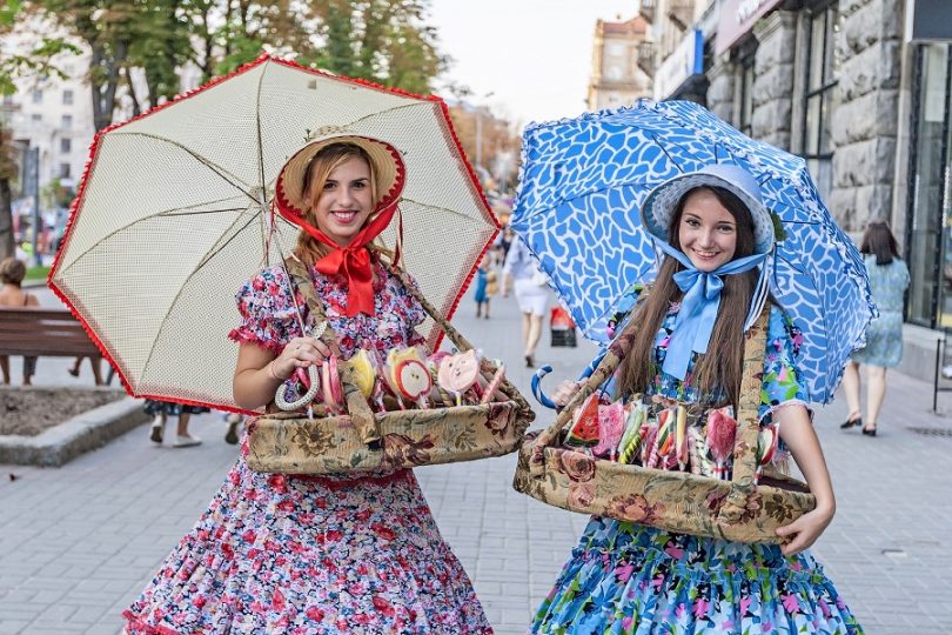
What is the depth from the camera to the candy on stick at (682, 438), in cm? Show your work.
Edge pixels: (680, 406), (682, 471)
Real span across the line of sight ≈ 15.1 cm
Span in the image = √((682 - 680)² + (471 - 406)²) = 65 px
Focal length ≈ 1260 px
Depth = focal length · real span / span in the image = 1260 · 15.1 / 65 = 292.7 cm
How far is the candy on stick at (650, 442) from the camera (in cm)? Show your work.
Edge pixels: (648, 423), (650, 468)
Real span across the line of sight ≈ 10.5 cm
Span in the image = √((650 - 648)² + (468 - 423)²) = 45 px
Depth = focal length · real span / span in the image = 1260 · 10.5 / 45 = 294.0 cm
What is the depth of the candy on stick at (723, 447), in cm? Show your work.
Edge pixels: (722, 407), (722, 477)
Real span across the line of sight ≈ 16.0 cm
Span in the image = 477 - 407 = 70 px
Depth = focal length · real span / span in the image = 1260 · 16.0 / 70 = 288.0 cm
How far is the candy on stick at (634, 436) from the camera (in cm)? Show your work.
Edge pixels: (640, 401), (622, 463)
Real span across the line of sight ≈ 15.4 cm
Span in the image = √((640 - 622)² + (463 - 401)²) = 65 px
Depth = focal length · real span / span in the image = 1260 · 15.4 / 65 = 298.5 cm
